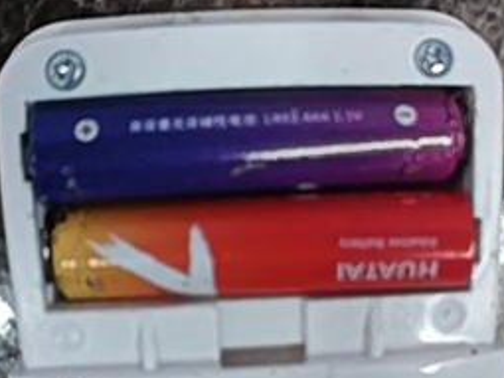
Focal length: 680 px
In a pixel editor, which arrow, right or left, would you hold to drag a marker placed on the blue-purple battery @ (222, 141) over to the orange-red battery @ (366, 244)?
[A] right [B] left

A

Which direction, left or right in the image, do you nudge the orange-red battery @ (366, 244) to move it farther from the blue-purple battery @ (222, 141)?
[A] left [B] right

B

